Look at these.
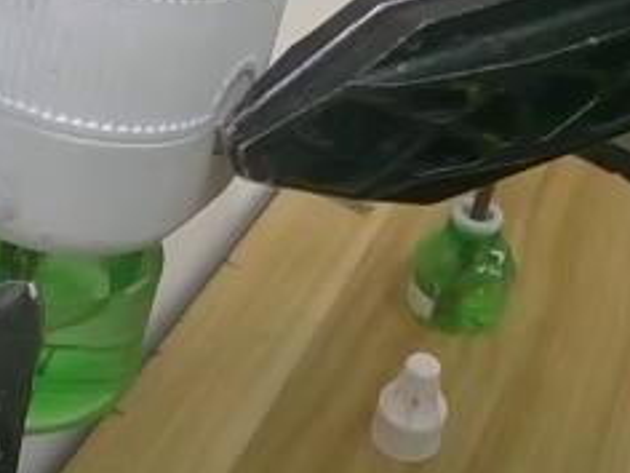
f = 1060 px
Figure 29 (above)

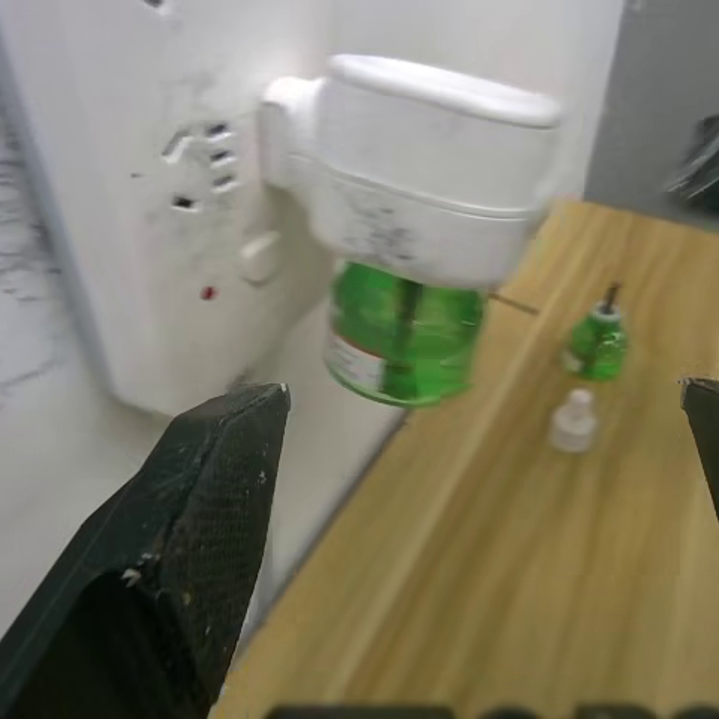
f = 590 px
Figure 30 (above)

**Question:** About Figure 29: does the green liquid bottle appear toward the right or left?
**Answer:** Left.

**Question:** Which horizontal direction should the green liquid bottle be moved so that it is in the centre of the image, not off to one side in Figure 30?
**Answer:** Left.

